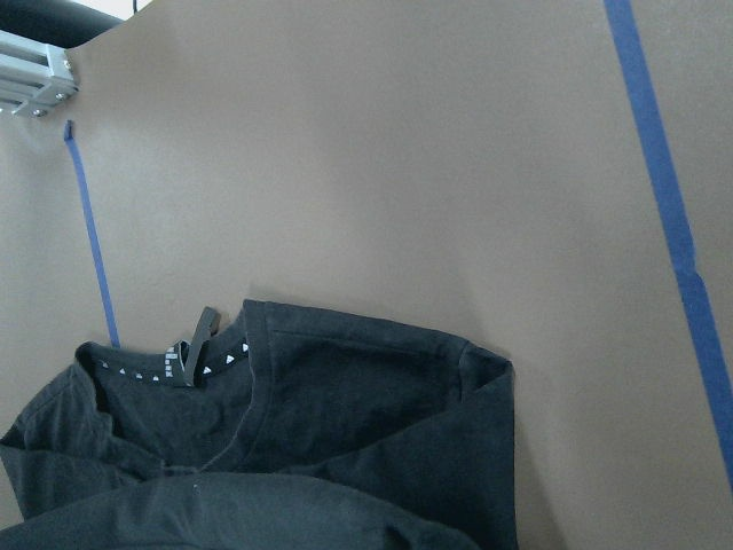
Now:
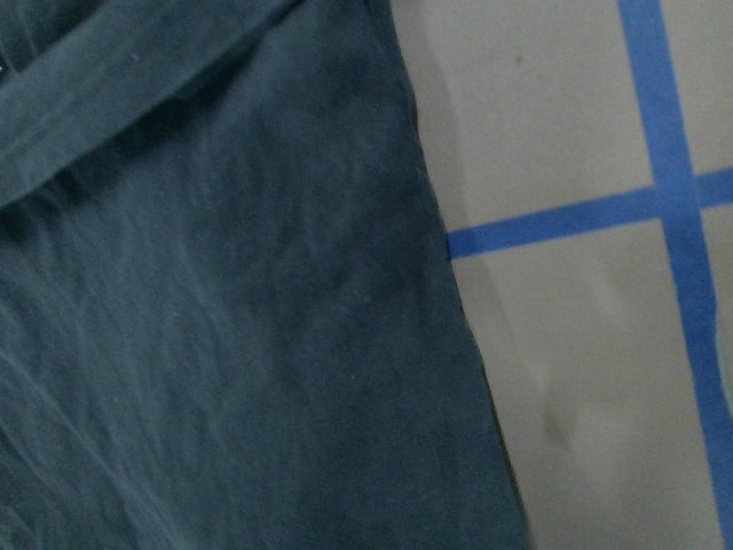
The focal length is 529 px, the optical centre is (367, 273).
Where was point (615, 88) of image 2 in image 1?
[718, 489]
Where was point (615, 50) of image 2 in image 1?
[717, 466]
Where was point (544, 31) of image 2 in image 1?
[667, 442]
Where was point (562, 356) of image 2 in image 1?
out of view
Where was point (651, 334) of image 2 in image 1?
out of view
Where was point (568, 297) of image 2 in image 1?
out of view
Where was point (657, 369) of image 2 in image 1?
out of view
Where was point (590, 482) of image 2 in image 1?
out of view
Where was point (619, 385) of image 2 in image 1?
out of view
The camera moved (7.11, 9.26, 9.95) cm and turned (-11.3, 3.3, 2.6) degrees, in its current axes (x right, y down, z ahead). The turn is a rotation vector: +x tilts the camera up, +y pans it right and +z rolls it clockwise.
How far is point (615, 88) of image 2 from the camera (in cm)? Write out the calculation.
Match in image 1: (718, 489)
Lens distortion: small
Without the rotation = (718, 489) rotated by (11.3, -3.3, -2.6) degrees = (665, 356)
Parallax in y = 356 − 88 = 268 px
Pixels from centre = 356 − 273 = 83 px
Depth = (focal length × move down − pixels from centre × move ahead) / parallax = (529 × 9.26 − 83 × 9.95) / 268 = (4898.54 − 825.85) / 268 = 4072.69 / 268 = 15.2 cm
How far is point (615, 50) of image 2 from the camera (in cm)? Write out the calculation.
Match in image 1: (717, 466)
Lens distortion: small
Without the rotation = (717, 466) rotated by (11.3, -3.3, -2.6) degrees = (665, 336)
Parallax in y = 336 − 50 = 286 px
Pixels from centre = 336 − 273 = 63 px
Depth = (focal length × move down − pixels from centre × move ahead) / parallax = (529 × 9.26 − 63 × 9.95) / 286 = (4898.54 − 626.85) / 286 = 4271.69 / 286 = 14.9 cm
